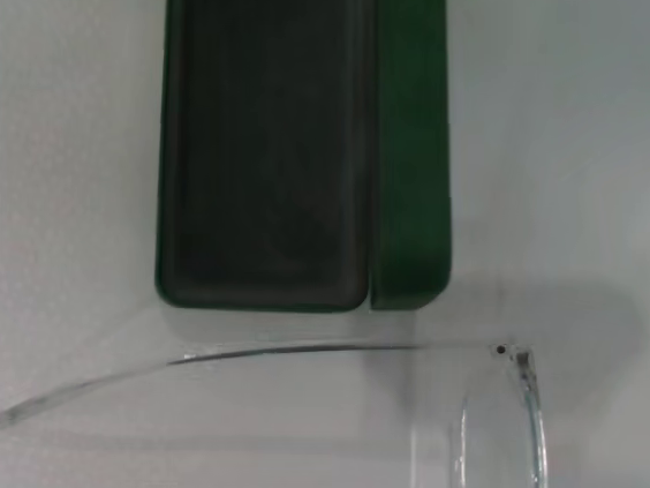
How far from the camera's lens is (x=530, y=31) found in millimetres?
275

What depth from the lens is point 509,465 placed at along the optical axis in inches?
9.70

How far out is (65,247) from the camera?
22.4 cm

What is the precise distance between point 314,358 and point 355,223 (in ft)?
0.158

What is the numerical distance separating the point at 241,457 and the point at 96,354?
5.7 centimetres

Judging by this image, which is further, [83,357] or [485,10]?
[485,10]

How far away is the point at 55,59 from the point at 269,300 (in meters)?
0.105

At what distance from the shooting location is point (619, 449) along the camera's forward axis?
25.4cm

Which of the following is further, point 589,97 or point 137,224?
point 589,97

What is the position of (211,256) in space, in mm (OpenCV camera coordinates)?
(-37, 4, 225)

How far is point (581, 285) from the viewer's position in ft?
0.857

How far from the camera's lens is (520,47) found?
27.3cm

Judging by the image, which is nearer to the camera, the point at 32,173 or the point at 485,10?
the point at 32,173

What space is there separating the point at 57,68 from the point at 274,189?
8.1 cm

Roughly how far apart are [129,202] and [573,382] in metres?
0.169

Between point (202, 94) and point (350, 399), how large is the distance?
114 mm

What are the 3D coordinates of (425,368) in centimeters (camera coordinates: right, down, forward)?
(3.6, 4.4, 24.5)

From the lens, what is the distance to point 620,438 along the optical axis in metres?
0.255

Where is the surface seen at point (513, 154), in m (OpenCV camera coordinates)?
(0.072, -0.034, 0.265)

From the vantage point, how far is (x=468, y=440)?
0.246m

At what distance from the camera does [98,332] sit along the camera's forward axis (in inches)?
8.76
